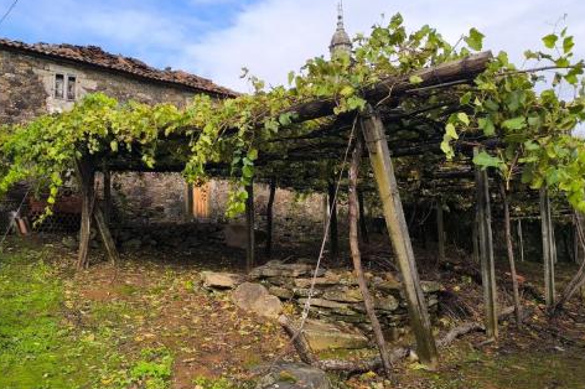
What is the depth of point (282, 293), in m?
7.207
